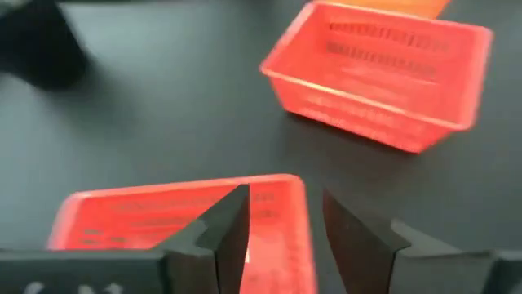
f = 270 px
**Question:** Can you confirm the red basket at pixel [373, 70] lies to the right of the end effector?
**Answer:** Yes

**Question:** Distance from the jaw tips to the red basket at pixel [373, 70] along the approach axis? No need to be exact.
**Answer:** Approximately 19 cm.

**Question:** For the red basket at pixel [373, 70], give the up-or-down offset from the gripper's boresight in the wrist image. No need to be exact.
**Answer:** Jog 4 cm up.

